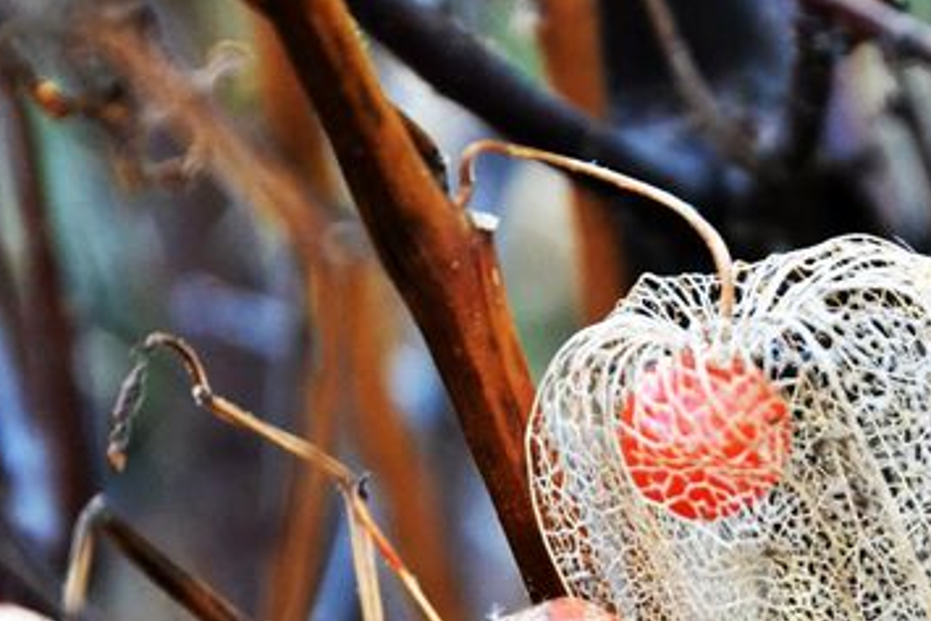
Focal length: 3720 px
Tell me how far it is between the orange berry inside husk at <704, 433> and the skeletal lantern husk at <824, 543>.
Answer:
24 millimeters.
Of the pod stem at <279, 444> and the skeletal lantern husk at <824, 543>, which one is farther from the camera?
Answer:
The skeletal lantern husk.
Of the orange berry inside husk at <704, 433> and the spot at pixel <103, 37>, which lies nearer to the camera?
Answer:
The spot at pixel <103, 37>.
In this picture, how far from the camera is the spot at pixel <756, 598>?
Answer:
322 millimeters.
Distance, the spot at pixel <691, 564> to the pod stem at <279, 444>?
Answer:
57 millimeters.
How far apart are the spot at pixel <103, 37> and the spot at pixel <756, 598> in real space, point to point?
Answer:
89 millimeters.
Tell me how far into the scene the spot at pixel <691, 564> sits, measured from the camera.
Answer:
318 millimeters.
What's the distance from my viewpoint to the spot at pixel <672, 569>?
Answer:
315 millimeters.
